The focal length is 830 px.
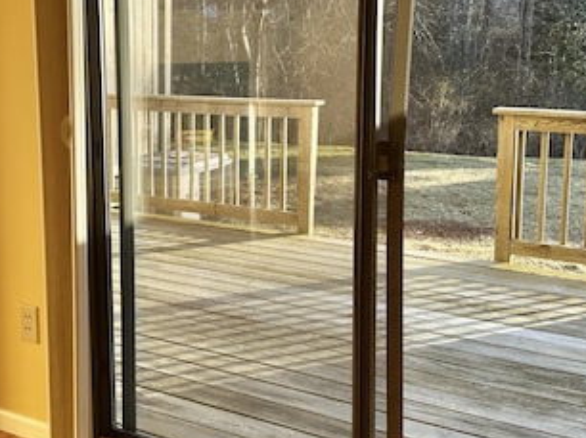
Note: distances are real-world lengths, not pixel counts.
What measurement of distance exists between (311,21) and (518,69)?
56 cm

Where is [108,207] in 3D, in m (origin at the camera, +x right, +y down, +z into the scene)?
(-0.59, -0.04, 2.61)

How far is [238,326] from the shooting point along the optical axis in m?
2.58

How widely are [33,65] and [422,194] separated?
128 centimetres

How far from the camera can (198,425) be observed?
2691 mm

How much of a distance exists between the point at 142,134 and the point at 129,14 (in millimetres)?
379

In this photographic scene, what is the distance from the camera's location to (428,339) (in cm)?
228

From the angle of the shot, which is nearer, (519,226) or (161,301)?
(519,226)

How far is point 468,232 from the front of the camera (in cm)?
217

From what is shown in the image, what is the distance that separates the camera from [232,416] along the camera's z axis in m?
2.65

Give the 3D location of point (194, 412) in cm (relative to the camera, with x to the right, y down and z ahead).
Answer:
(-32, 62, 270)

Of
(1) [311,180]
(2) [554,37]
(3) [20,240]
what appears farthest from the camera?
(3) [20,240]

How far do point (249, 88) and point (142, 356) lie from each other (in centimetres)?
99

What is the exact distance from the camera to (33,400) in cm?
284

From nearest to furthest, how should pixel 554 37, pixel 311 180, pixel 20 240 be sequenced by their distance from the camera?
pixel 554 37 < pixel 311 180 < pixel 20 240

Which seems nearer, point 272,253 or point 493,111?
point 493,111

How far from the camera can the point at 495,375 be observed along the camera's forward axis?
2315 mm

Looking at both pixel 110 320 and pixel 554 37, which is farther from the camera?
pixel 110 320

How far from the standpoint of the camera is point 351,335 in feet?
7.70

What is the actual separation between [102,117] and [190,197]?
0.38 m

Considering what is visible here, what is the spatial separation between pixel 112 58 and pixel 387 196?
3.22ft

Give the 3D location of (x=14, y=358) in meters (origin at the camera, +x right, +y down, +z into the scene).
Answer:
(-0.97, 0.49, 2.84)

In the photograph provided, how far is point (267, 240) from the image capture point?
2.42 m
